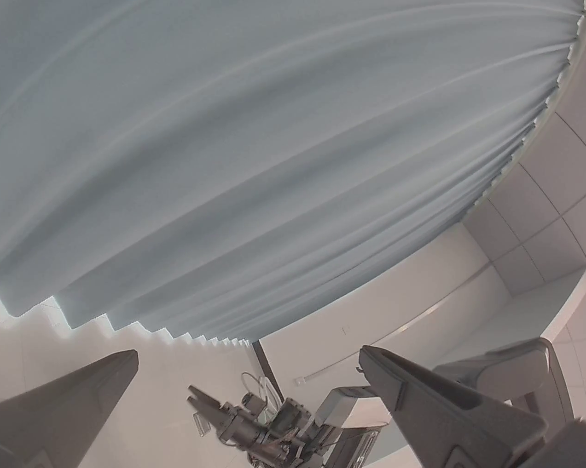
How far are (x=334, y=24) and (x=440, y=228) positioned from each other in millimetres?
2344

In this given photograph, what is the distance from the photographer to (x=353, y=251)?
1.172 metres

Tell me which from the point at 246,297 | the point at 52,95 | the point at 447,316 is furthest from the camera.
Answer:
the point at 447,316

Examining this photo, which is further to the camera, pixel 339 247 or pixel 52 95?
pixel 339 247

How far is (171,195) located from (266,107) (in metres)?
0.207

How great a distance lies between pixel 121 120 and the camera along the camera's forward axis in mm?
197

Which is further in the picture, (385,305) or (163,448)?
(385,305)

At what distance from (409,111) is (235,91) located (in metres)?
0.446

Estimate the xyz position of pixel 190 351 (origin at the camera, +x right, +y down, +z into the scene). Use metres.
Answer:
(-0.545, 0.658, 1.159)

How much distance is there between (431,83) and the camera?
0.408 metres

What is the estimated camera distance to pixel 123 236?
0.337 metres

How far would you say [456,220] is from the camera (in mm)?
2493

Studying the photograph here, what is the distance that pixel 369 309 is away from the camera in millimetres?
2338

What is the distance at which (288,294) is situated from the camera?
4.229 ft

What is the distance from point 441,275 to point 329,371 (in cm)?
150.6

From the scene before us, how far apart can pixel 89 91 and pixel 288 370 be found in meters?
2.535

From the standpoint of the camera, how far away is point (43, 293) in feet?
1.048

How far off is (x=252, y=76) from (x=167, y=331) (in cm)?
116.2

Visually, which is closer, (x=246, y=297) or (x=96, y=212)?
(x=96, y=212)

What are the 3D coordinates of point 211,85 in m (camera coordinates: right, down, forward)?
(-0.082, -0.161, 0.221)

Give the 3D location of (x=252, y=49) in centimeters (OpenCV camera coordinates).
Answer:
(-3.6, -20.0, 21.7)

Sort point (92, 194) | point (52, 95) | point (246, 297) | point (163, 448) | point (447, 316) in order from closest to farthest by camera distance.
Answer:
point (52, 95) < point (92, 194) < point (163, 448) < point (246, 297) < point (447, 316)

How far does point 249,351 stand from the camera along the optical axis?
2.152 meters
